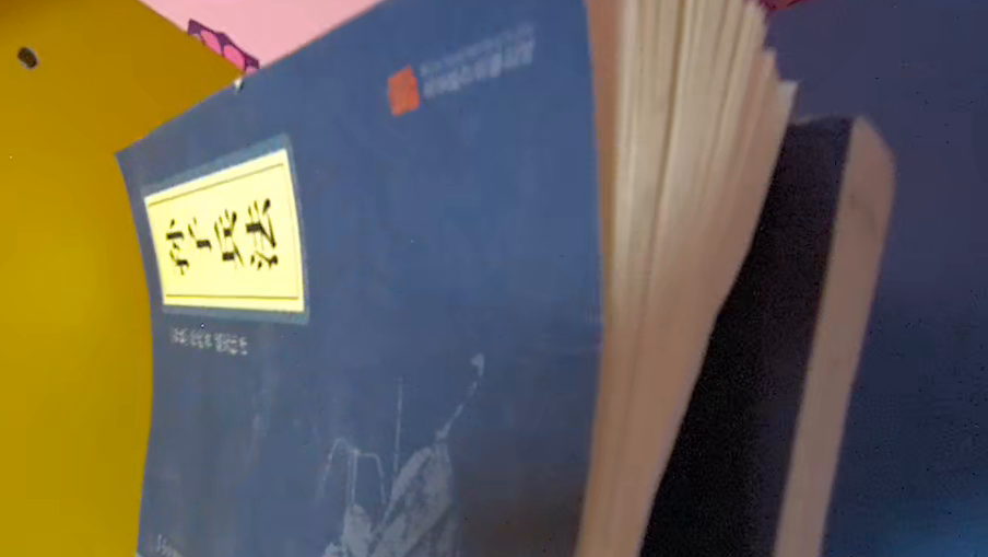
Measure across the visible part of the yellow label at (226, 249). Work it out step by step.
Real size ~ 3.2 cm
Edge pixels: (215, 170), (236, 309)
Size in the image = sqrt((236 - 215)**2 + (309 - 170)**2) = 141 px
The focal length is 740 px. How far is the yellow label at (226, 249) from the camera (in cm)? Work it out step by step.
Distance from the camera = focal length * real size / size in the image = 740 * 3.2 / 141 = 16.8 cm
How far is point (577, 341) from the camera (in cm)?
9.0
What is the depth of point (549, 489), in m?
0.093
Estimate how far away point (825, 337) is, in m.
0.100
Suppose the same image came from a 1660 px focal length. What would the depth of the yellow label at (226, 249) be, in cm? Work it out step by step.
Distance from the camera = focal length * real size / size in the image = 1660 * 3.2 / 141 = 37.7 cm
